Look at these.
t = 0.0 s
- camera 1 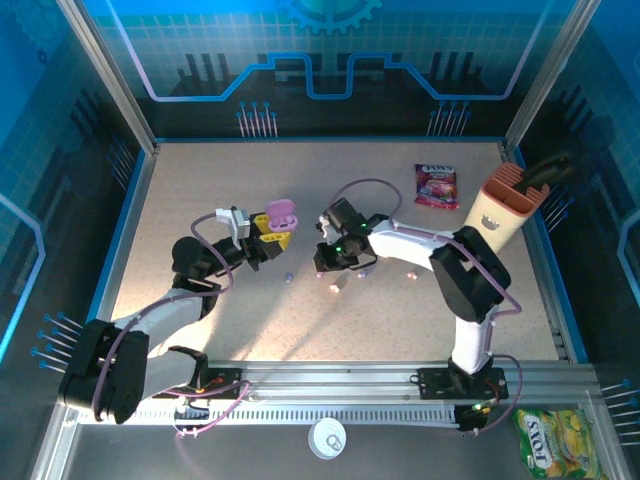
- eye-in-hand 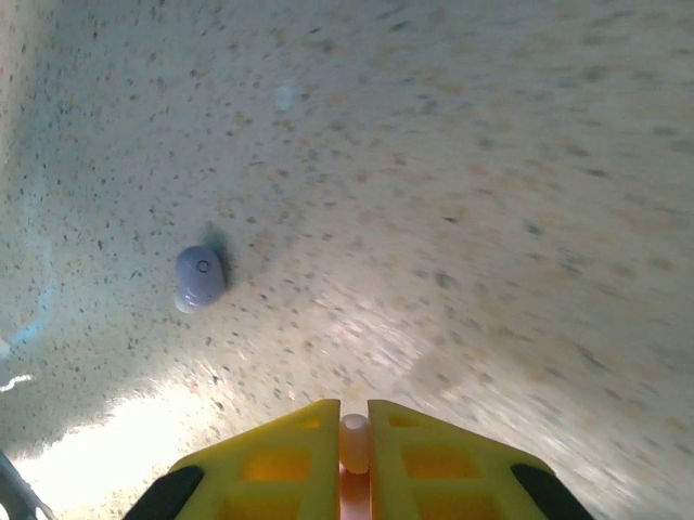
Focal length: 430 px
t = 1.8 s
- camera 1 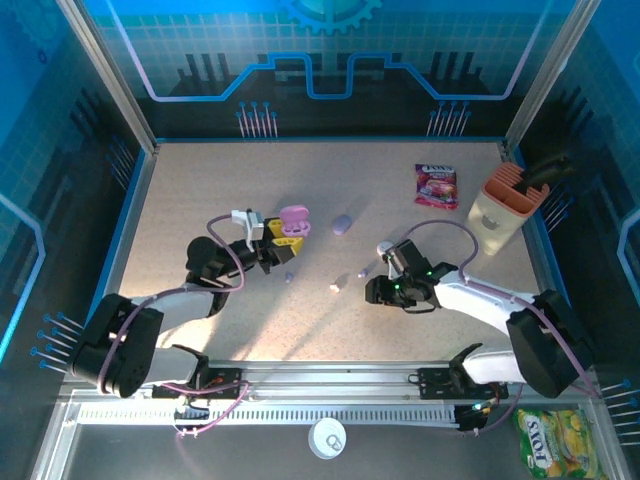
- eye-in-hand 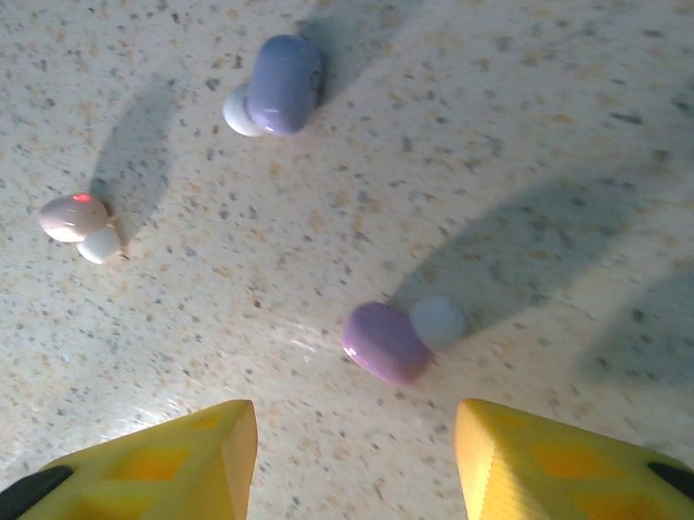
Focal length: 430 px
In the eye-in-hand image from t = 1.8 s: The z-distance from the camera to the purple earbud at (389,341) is 10.1 cm.
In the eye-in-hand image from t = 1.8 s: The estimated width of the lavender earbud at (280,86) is 1.6 cm.
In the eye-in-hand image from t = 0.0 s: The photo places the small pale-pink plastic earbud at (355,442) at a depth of 8.5 cm.
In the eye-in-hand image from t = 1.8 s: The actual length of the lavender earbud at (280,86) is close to 2.5 cm.
